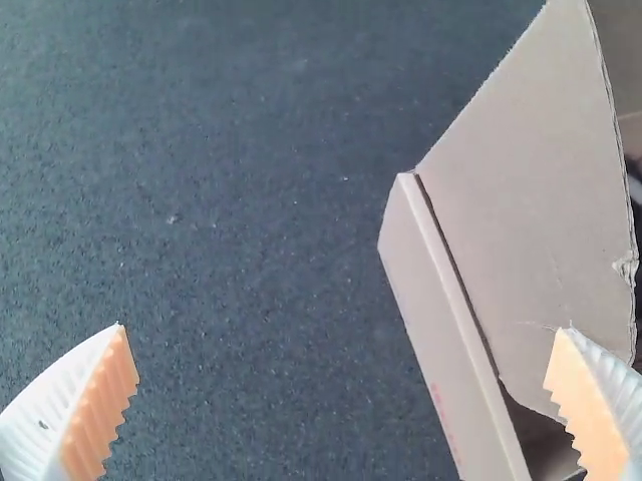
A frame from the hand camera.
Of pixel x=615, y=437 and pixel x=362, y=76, pixel x=615, y=437 is higher.
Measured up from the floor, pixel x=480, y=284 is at four inches.
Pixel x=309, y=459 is zero inches above the floor.
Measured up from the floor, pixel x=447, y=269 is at three inches.
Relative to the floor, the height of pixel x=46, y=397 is seven inches.
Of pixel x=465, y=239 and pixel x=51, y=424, pixel x=465, y=239 is lower.
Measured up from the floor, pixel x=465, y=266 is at four inches.
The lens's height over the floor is eleven inches.
